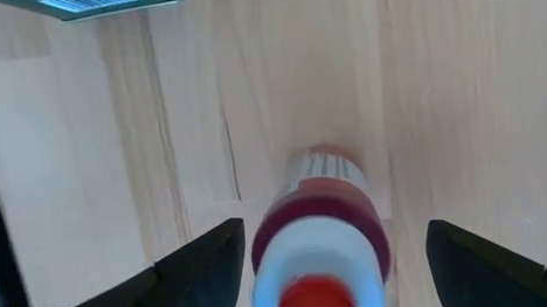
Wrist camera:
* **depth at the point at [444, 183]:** 16 cm.
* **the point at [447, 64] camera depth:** 15 cm.
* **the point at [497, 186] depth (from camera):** 15 cm.
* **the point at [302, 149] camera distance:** 16 cm.
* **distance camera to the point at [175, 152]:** 17 cm.
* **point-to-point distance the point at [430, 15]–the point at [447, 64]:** 2 cm.
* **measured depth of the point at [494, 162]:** 15 cm.
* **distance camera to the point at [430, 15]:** 15 cm.
